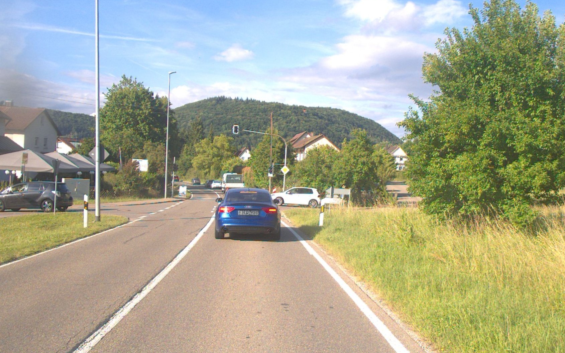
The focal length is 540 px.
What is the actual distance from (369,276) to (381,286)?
0.75m

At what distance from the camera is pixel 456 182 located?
46.7ft

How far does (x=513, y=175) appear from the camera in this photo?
13.0 m

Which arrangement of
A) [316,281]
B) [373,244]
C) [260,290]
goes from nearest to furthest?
[260,290] → [316,281] → [373,244]

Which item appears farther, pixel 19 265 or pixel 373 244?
pixel 373 244

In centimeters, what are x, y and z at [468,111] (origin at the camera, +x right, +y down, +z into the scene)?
(493, -165, 1426)

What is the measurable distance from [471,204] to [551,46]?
4.49 metres

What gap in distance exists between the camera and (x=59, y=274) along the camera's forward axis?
29.3 ft

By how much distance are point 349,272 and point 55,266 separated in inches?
209

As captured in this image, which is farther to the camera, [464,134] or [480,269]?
[464,134]

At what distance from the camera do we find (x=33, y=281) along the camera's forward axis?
827 cm

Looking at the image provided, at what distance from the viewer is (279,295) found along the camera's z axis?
753cm

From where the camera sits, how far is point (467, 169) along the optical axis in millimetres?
14113

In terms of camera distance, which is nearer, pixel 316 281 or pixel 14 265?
pixel 316 281

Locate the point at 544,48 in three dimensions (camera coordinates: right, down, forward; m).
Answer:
(6.72, -3.13, 13.81)

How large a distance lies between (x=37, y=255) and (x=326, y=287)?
6.73m

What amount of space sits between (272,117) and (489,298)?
6401cm

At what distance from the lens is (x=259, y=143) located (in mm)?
72953

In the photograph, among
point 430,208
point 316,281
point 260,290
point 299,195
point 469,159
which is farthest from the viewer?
point 299,195

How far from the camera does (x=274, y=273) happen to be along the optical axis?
30.5 ft

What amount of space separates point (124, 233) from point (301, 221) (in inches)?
263

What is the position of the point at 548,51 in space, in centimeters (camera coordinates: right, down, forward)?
(760, -339, 1540)

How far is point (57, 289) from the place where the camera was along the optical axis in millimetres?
7689
